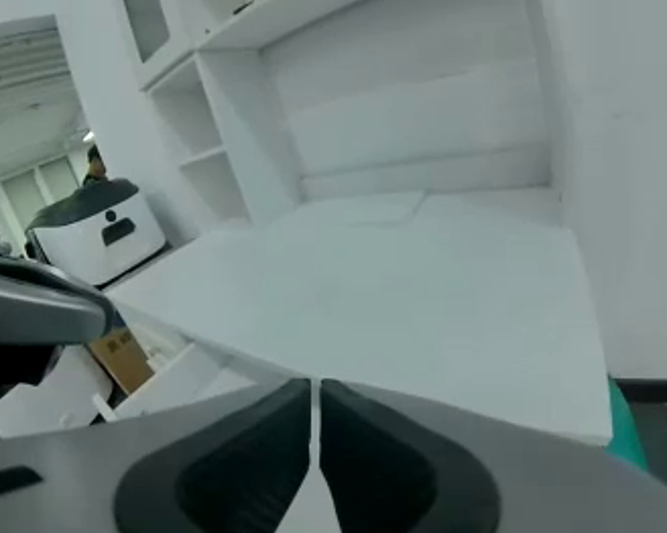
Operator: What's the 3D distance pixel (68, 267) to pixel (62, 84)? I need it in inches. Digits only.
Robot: 123
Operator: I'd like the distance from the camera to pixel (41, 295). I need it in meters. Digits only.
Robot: 0.13
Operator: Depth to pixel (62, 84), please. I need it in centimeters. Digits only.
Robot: 239
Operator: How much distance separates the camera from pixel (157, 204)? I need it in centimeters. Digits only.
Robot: 149
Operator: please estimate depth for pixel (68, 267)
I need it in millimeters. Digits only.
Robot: 1060
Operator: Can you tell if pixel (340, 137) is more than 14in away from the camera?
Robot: yes
